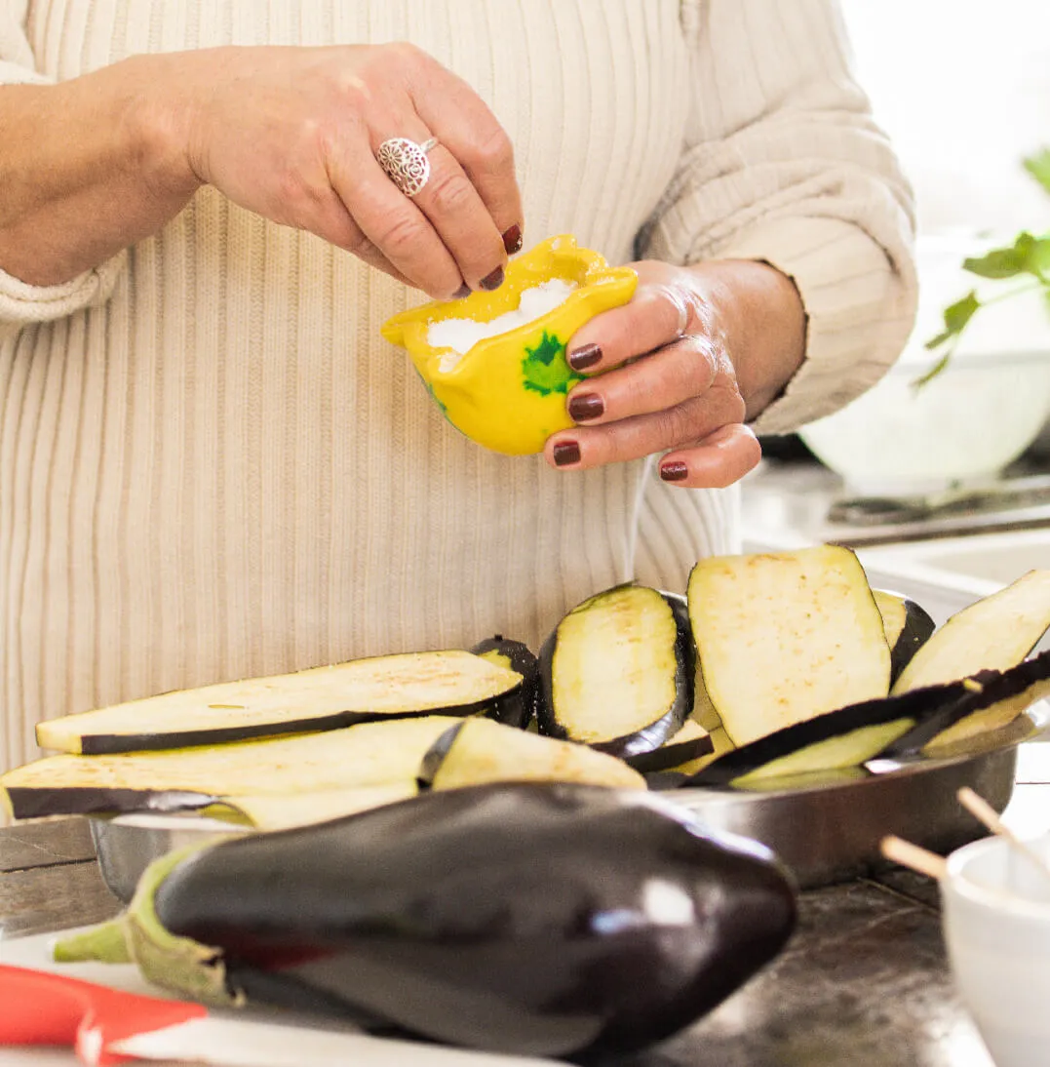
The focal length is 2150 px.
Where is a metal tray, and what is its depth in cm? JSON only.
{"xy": [769, 816], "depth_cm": 72.0}
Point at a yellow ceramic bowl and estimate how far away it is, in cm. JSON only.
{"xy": [518, 356], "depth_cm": 84.7}
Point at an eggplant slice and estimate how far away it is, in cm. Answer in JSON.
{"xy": [296, 705], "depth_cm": 79.9}
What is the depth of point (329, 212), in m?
0.850
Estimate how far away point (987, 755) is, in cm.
75.2
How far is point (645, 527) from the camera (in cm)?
120.1
